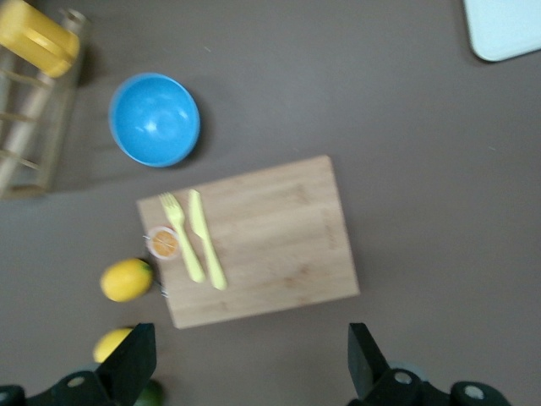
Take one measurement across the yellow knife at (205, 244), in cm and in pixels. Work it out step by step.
Real span ≈ 17.5 cm
Endpoints: (189, 191), (219, 289)
Span in the image = √((219 − 189)² + (289 − 191)²) = 102 px
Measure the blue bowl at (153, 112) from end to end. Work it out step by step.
Real span ≈ 14.2 cm
Endpoints: (113, 99), (196, 141)
Span in the image = √((196 − 113)² + (141 − 99)²) = 93 px
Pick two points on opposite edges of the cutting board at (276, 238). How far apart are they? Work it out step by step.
Real span ≈ 32.6 cm
Endpoints: (158, 264), (344, 224)
Span in the image = √((344 − 158)² + (264 − 224)²) = 190 px
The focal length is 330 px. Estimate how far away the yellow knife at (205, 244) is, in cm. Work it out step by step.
Depth = focal length × real span ÷ span in the image = 330 × 17.5 ÷ 102 = 56.6 cm
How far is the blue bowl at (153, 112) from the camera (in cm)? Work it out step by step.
Depth = focal length × real span ÷ span in the image = 330 × 14.2 ÷ 93 = 50.4 cm
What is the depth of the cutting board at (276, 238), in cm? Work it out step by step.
Depth = focal length × real span ÷ span in the image = 330 × 32.6 ÷ 190 = 56.6 cm
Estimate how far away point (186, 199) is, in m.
0.549
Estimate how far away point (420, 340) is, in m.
0.566
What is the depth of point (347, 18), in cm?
50.1
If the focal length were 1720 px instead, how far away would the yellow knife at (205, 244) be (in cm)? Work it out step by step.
Depth = focal length × real span ÷ span in the image = 1720 × 17.5 ÷ 102 = 295.1 cm
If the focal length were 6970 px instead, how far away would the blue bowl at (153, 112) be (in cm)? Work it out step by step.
Depth = focal length × real span ÷ span in the image = 6970 × 14.2 ÷ 93 = 1064.2 cm
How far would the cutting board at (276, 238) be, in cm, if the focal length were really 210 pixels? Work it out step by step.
Depth = focal length × real span ÷ span in the image = 210 × 32.6 ÷ 190 = 36.0 cm
